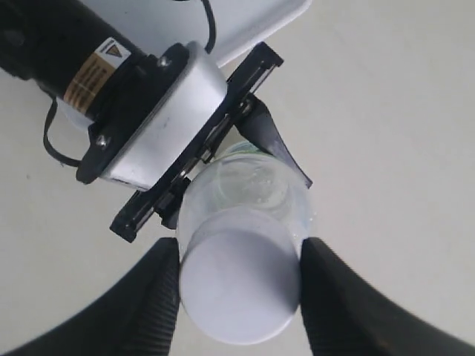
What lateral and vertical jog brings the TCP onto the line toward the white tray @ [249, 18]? right 1.3 centimeters, up 8.1 centimeters
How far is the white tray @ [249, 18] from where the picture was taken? about 34.7 centimeters
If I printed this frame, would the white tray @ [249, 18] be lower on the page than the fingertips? no
